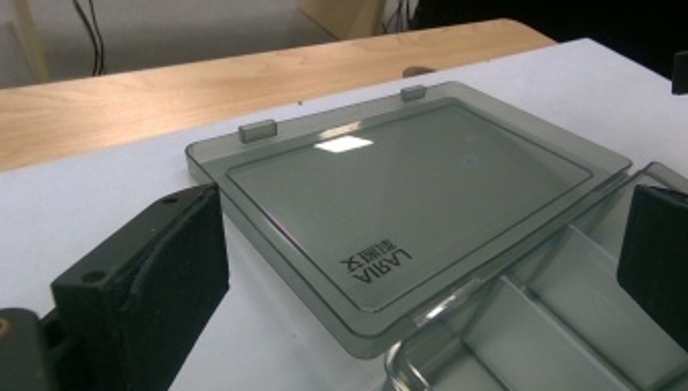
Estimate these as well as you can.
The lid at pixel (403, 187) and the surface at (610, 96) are 27 centimeters apart.
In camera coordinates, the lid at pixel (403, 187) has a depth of 23 centimeters.
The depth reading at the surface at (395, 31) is 182 centimeters.
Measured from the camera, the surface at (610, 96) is 38 centimeters away.
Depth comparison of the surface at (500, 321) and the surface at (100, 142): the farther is the surface at (100, 142).
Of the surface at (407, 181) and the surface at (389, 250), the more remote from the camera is the surface at (407, 181).
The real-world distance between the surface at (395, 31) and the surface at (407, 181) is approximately 174 centimeters.
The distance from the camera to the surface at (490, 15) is 123 centimeters.
